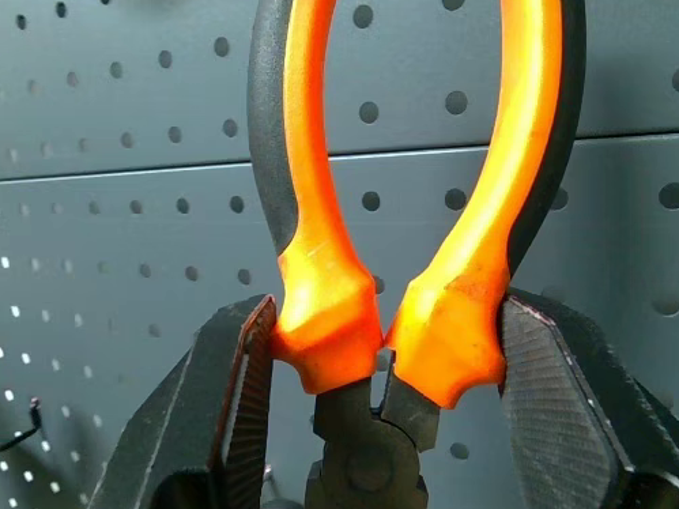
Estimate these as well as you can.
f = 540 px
What's the camera's distance to the spot at column 504, row 223, in millimetres? Roughly 85 mm.
Which of the spot at column 263, row 27 or the spot at column 8, row 429 is the shorter distance from the camera? The spot at column 263, row 27.
What's the camera depth reading for the spot at column 7, row 15, in millimetres? Roughly 230 mm.
The spot at column 208, row 195 is how far from the camera, in millimetres? Roughly 195 mm.
Which lies at the greater depth: the spot at column 67, row 244 or the spot at column 619, row 66? The spot at column 67, row 244.
